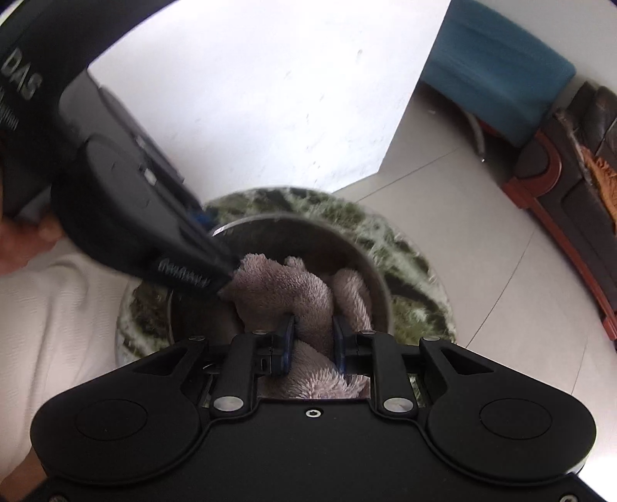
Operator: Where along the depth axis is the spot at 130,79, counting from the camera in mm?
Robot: 288 millimeters.
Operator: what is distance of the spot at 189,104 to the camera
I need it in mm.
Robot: 395 millimeters.
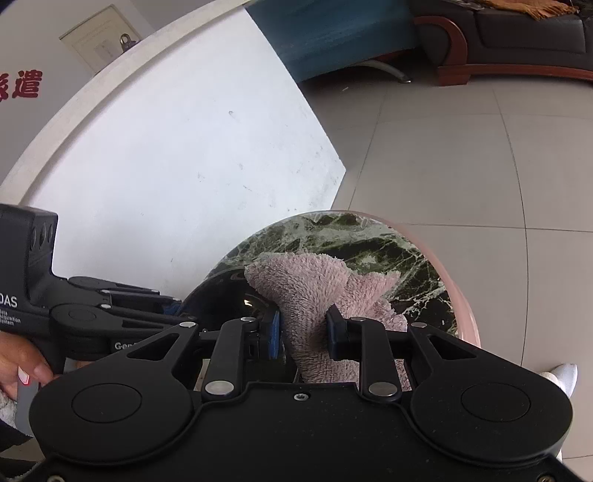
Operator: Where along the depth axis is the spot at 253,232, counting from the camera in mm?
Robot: 730 millimeters.
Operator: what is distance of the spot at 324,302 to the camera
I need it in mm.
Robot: 137 millimeters.
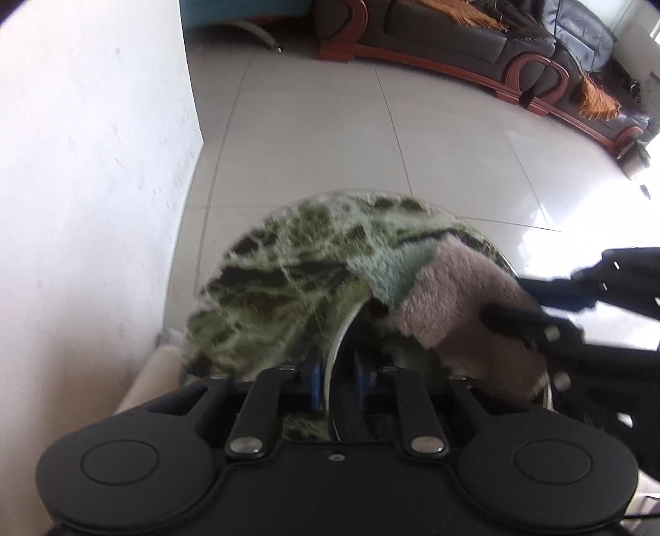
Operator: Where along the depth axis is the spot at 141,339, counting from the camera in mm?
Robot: 522 millimeters.
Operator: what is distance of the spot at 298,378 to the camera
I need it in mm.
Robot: 103 millimeters.
